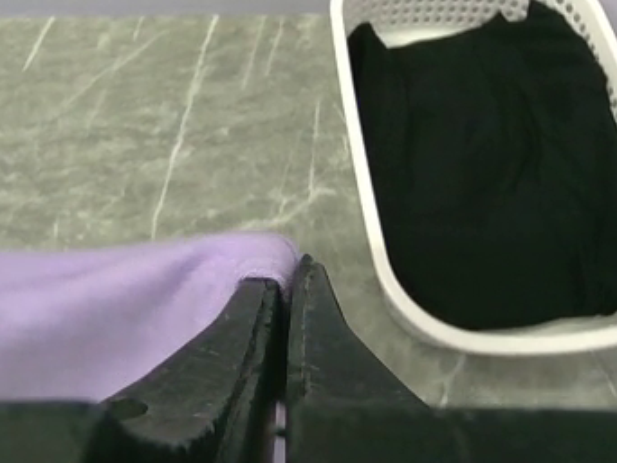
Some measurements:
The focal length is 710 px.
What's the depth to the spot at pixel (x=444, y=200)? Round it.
Looks like 56 centimeters.
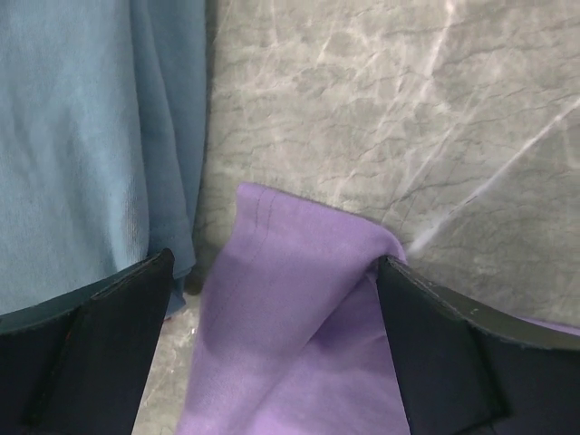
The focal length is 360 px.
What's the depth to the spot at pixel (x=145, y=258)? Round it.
Looks like 13 centimeters.
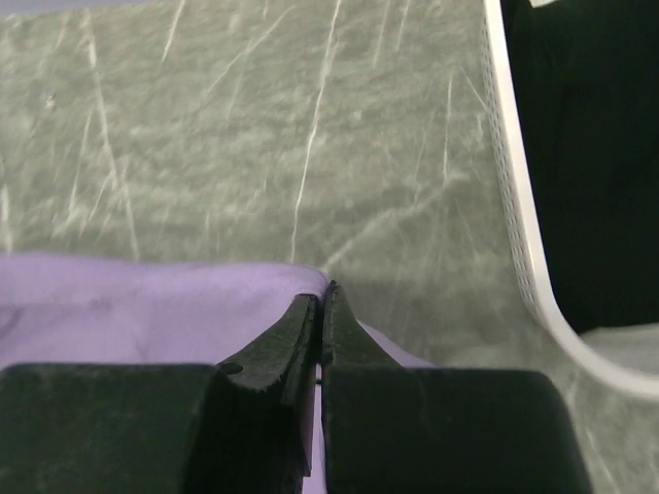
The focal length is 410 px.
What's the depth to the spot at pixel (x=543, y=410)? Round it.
Looks like 3 centimeters.
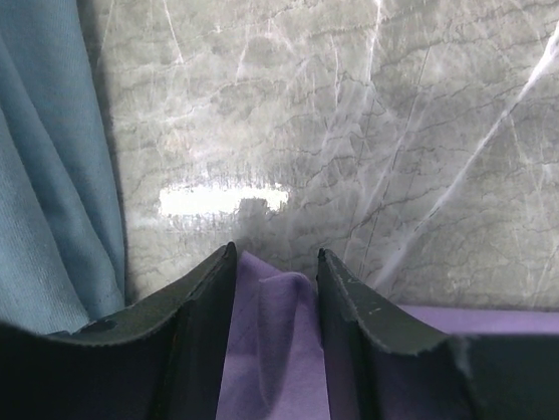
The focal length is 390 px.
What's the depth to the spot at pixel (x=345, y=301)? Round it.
Looks like 9 centimeters.
